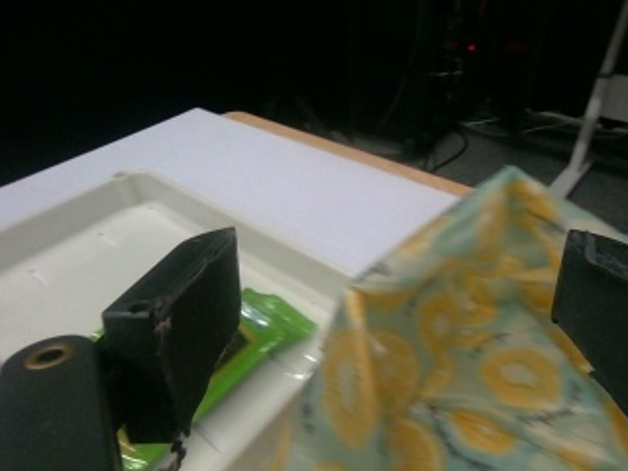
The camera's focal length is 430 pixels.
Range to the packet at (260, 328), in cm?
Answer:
30.3 cm
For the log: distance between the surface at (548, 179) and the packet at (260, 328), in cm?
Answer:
160.5 cm
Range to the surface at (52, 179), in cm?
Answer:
53.6 cm
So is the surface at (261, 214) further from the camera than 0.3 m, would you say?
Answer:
yes
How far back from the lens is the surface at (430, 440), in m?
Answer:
0.245 m
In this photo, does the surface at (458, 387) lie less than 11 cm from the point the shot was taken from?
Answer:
no
